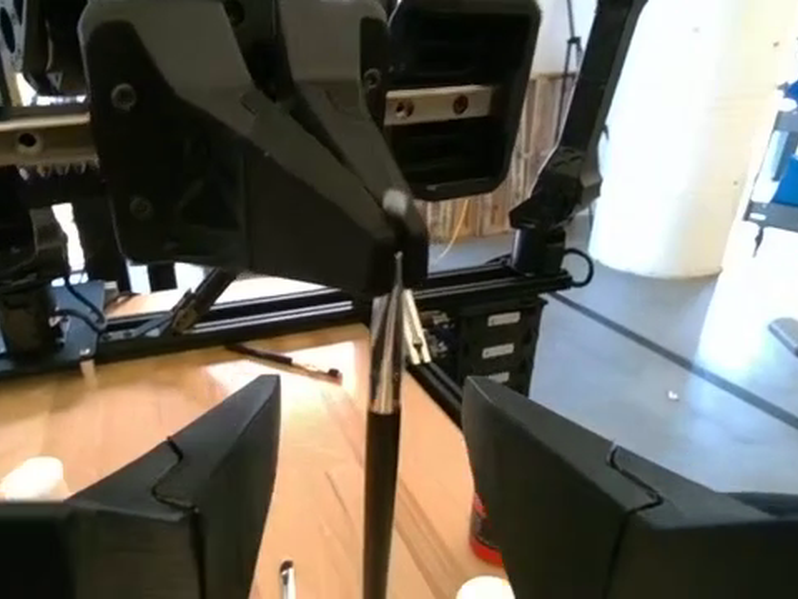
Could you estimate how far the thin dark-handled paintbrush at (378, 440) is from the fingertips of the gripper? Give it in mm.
12

